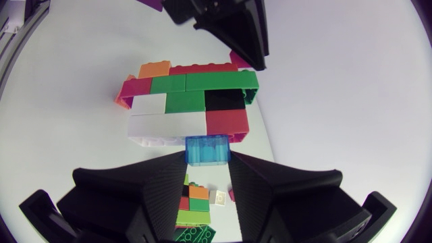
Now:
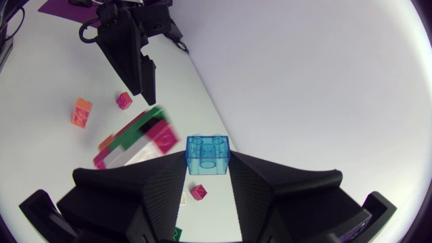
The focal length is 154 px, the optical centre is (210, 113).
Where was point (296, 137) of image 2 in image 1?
[333, 152]
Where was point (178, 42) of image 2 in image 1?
hidden
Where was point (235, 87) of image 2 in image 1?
[282, 89]
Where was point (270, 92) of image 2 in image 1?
[316, 102]
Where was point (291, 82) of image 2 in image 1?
[337, 95]
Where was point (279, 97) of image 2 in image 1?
[324, 108]
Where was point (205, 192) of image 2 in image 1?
hidden
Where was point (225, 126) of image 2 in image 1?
[265, 127]
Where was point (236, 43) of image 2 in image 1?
[288, 45]
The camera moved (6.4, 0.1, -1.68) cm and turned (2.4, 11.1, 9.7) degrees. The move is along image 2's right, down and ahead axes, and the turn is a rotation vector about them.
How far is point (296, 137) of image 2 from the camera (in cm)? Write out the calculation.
In image 1: (333, 152)
Lens distortion: too large to triangulate
Estimated depth ≈ 56.7 cm
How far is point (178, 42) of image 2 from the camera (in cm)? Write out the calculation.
In image 1: hidden, so can't triangulate
Estimated depth ≈ 88.4 cm
